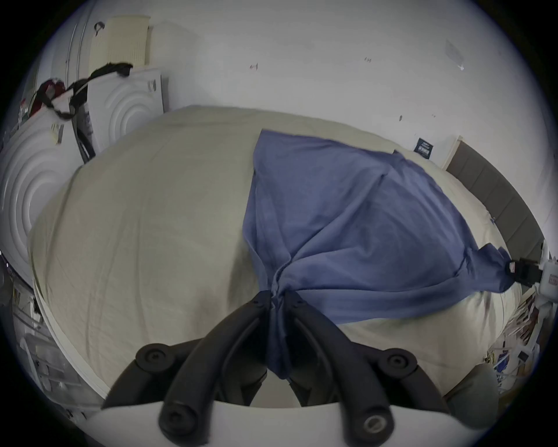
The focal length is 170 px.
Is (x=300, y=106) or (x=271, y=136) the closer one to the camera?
(x=271, y=136)

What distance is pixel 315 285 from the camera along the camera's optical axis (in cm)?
14.8

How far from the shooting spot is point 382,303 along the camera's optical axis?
0.477 feet

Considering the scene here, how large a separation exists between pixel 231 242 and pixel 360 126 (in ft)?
3.62

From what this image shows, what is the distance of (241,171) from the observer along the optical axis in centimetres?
28.2

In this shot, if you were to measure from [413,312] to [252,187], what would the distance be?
29.1 cm

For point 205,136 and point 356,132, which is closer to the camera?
point 205,136

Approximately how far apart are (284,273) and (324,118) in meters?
1.04

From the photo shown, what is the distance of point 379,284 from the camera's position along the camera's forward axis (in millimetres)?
162

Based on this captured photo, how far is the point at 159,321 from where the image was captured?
11.4 cm

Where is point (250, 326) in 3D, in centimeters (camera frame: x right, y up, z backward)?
(-1.4, -5.0, -7.0)

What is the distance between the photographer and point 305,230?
198 millimetres

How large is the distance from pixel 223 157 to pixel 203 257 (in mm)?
232

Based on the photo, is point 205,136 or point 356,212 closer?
point 356,212

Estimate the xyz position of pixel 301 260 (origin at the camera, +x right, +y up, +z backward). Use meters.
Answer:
(0.022, -0.036, -0.157)

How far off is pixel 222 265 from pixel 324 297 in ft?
0.36

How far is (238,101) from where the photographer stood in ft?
2.70

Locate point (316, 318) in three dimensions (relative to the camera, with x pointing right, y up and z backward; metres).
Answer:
(0.019, -0.048, -0.074)

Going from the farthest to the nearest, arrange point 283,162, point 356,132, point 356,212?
point 356,132, point 283,162, point 356,212

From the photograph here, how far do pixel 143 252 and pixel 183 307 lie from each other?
9.2cm

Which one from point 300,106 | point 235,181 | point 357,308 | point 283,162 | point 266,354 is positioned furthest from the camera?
point 300,106

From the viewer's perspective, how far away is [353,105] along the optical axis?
0.77 meters

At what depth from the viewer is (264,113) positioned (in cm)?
68.0
